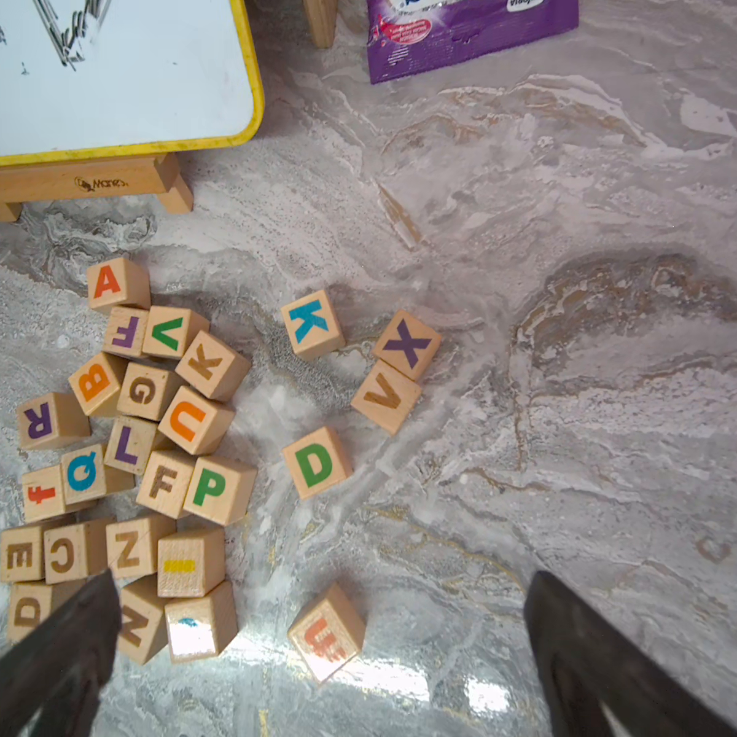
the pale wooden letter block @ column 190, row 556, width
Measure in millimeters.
About 39mm.

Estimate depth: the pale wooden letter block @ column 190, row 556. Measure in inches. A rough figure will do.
About 9in.

